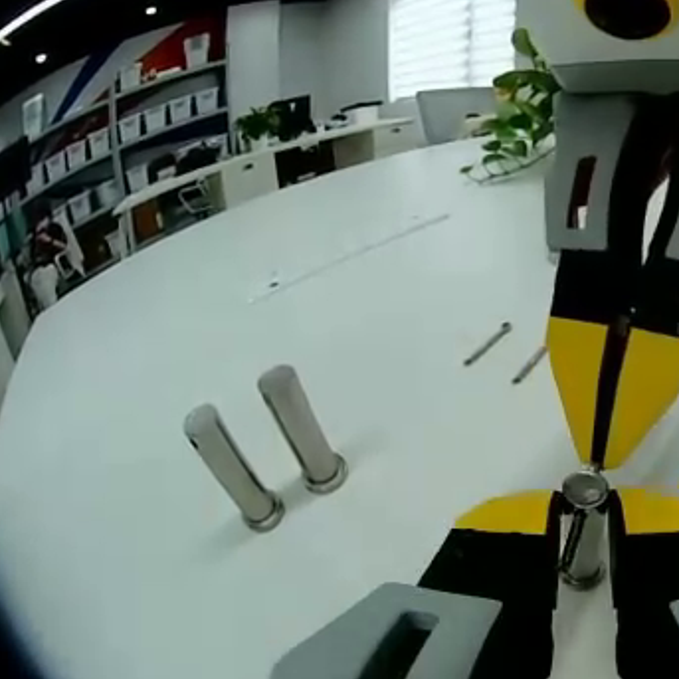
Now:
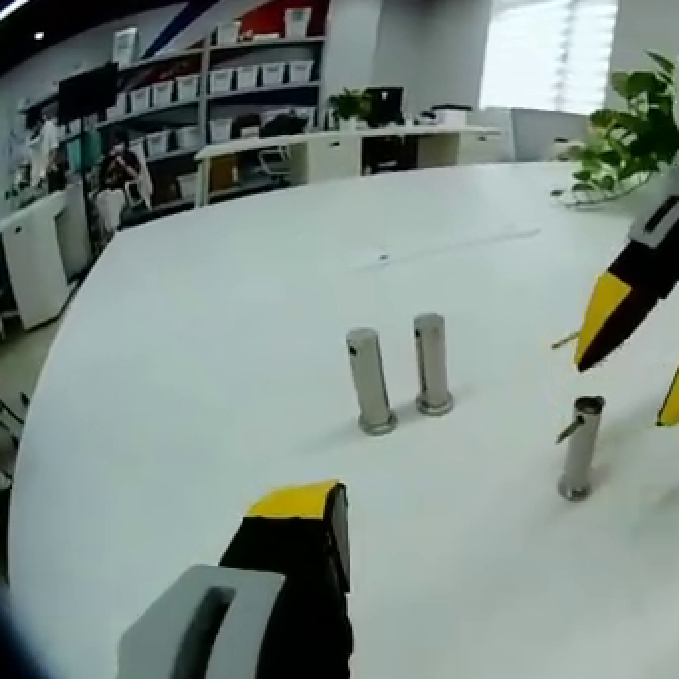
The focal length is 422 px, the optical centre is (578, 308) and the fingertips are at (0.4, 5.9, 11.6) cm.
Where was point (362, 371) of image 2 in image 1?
[215, 462]
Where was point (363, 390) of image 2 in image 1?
[228, 483]
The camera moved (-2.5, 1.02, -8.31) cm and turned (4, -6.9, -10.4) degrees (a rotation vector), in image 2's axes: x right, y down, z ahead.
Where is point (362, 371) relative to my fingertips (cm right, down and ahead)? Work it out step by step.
Match in image 1: (215, 462)
Lens distortion: too large to triangulate
Estimated depth ≈ 21.6 cm
Right of the camera ≈ -12.3 cm
Down from the camera ≈ 3.6 cm
From the fingertips = (right, down, depth) - fingertips = (-12.3, 3.6, 21.6) - (0.4, 5.9, 11.6) = (-12.7, -2.3, 10.0) cm
Between the fingers? no
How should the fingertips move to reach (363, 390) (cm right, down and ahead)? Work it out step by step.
Match in image 1: (228, 483)
Lens distortion: too large to triangulate
Estimated depth ≈ 22.1 cm
Right of the camera ≈ -12.6 cm
Down from the camera ≈ 4.8 cm
From the fingertips = (right, down, depth) - fingertips = (-12.6, 4.8, 22.1) - (0.4, 5.9, 11.6) = (-13.0, -1.1, 10.5) cm
Between the fingers? no
